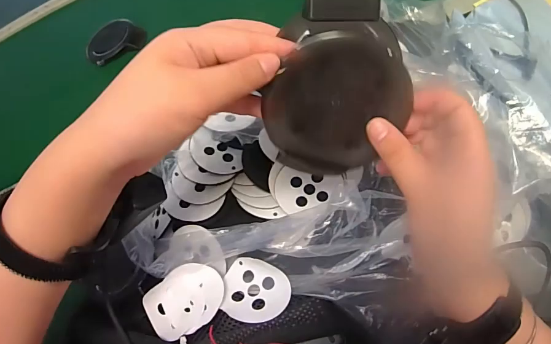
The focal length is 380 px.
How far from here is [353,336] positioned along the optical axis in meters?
0.276

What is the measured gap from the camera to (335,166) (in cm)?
24.3

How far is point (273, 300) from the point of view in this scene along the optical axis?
0.923ft

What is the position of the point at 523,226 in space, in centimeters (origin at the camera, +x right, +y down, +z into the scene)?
(23.8, 6.4, 31.0)

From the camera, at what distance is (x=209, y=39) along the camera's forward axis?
0.183 meters

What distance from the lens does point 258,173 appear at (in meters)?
0.349

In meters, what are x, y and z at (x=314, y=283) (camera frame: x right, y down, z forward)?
(0.030, 0.091, 0.294)

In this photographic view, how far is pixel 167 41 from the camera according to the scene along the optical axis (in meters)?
0.175

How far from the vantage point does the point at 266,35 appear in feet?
0.654

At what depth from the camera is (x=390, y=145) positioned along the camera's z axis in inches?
8.33

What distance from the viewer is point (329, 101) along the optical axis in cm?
21.3

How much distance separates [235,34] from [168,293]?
22.4 centimetres

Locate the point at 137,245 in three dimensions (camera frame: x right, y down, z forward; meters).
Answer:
(-0.122, 0.069, 0.320)
